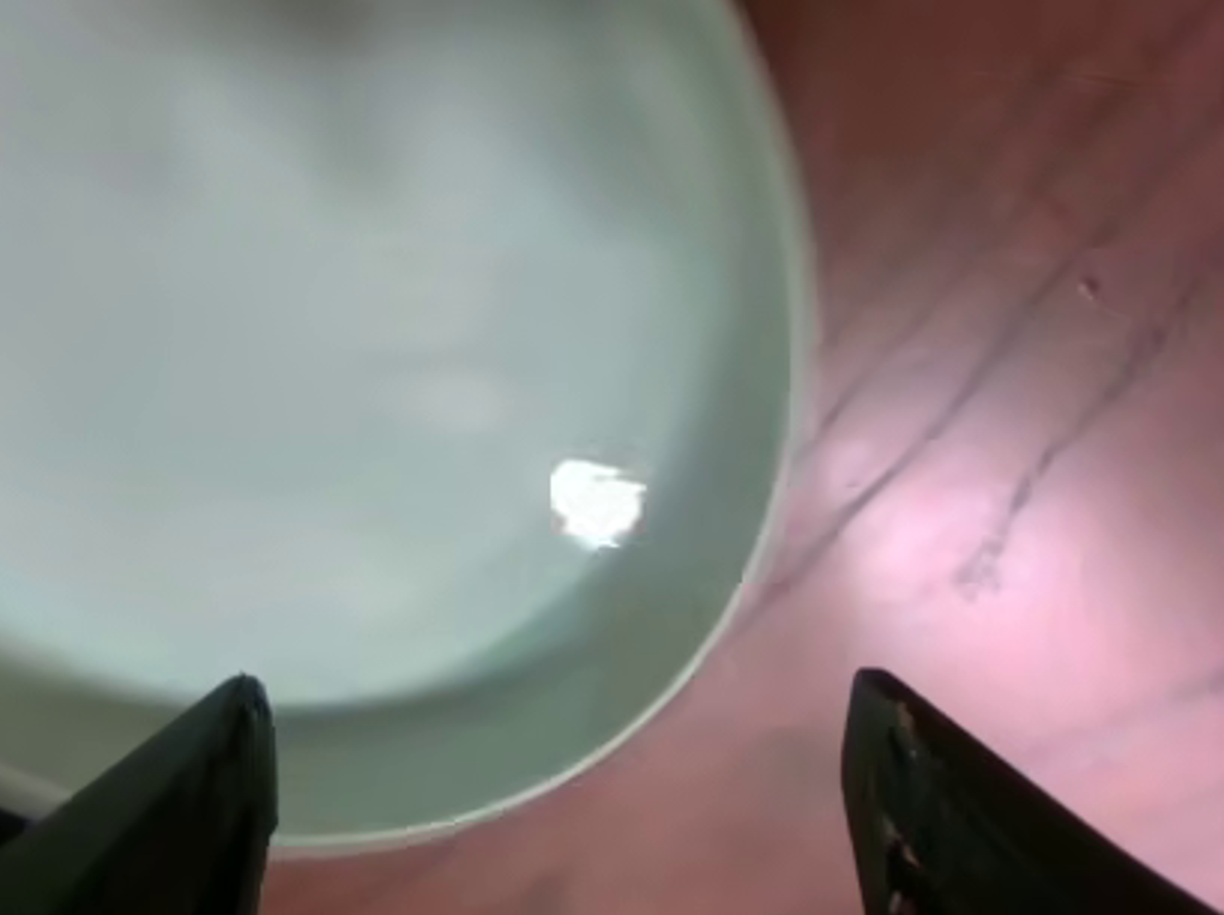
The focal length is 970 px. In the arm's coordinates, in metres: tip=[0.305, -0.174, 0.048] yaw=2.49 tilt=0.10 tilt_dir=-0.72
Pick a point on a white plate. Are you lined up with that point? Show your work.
White plate: at (202, 234)
Going straight down, the gripper lands at: (583, 470)
Gap right in the picture ≈ -0.057 m
Gap up in the picture ≈ 0.035 m
Picture right, in the arm's axes = (cos(yaw), sin(yaw)) = (cos(2.49), sin(2.49)) = (-0.795, 0.606)
Picture up, in the arm's axes = (-sin(yaw), cos(yaw)) = (-0.606, -0.795)
Move = gap right × picture right + gap up × picture up = -0.057 × (-0.795, 0.606) + 0.035 × (-0.606, -0.795) = (0.024, -0.062) m
New position = tip + move = (0.305, -0.174) + (0.024, -0.062) = (0.329, -0.236) m
Distance to move = √(0.024² + (-0.062)²) = 0.066 m
Lined up (within 0.02 m)? 0.066 ≥ 0.02, so no
